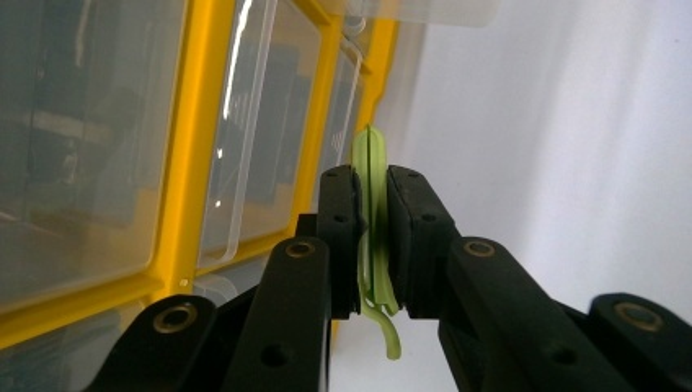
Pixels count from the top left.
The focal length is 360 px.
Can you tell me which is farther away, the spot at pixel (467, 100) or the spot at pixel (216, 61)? The spot at pixel (467, 100)
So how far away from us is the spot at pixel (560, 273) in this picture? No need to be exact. 0.27 m
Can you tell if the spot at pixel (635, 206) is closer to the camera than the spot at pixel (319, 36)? Nope
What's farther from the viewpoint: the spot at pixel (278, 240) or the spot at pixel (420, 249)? The spot at pixel (278, 240)
